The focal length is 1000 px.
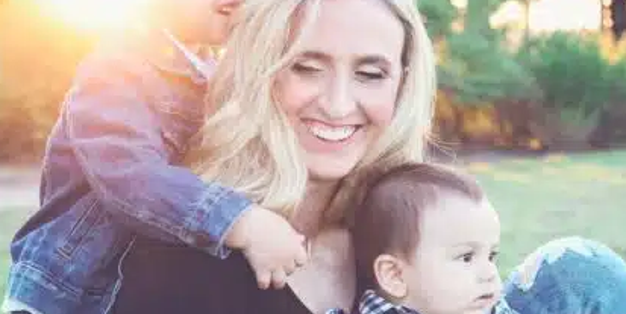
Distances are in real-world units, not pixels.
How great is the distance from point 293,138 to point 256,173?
106 millimetres

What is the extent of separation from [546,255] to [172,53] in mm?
980

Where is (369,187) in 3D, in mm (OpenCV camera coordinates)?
(120, 65, 2143)

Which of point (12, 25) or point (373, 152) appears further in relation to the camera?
point (12, 25)

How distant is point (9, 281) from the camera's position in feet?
7.27

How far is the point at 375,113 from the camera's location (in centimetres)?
203

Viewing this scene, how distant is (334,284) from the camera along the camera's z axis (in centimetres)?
204

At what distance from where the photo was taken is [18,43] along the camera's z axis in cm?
1312

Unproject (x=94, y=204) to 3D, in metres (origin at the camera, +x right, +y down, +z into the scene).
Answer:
(-0.49, 0.11, 2.21)

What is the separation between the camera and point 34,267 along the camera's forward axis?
2166 mm

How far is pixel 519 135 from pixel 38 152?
7590 mm

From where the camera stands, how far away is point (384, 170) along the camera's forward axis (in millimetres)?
2138

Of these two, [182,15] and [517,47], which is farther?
[517,47]

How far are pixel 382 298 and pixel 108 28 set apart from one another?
995mm

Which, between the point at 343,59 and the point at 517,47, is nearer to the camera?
the point at 343,59

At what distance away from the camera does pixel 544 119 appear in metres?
15.9

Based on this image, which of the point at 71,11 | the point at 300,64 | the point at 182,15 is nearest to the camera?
the point at 300,64

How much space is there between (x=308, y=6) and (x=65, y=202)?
0.77m

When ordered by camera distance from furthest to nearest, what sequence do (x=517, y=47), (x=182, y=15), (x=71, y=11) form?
(x=517, y=47), (x=71, y=11), (x=182, y=15)

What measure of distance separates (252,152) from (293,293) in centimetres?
30

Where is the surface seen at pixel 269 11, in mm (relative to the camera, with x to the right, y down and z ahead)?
(-86, -283, 1944)

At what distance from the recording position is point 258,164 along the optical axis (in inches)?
77.8

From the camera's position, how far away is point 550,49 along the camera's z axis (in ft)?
53.3
